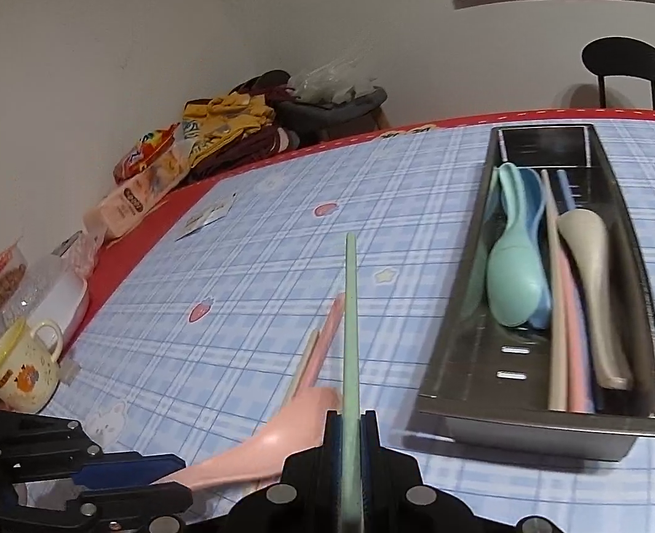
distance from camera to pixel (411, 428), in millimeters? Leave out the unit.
163
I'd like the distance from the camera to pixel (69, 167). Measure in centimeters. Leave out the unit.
71.1
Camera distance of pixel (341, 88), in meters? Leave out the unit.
0.984
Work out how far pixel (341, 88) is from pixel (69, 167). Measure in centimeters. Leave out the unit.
72.9
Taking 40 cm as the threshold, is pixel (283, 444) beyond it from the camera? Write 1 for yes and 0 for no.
0
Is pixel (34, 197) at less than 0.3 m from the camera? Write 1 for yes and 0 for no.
0
